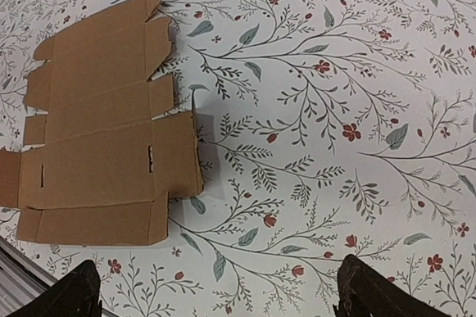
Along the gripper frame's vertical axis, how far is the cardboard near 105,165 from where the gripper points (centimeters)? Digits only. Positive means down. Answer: 7.6
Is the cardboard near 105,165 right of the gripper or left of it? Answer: left
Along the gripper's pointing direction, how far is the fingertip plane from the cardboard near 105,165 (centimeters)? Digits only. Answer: 20.2
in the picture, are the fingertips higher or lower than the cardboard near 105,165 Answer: lower
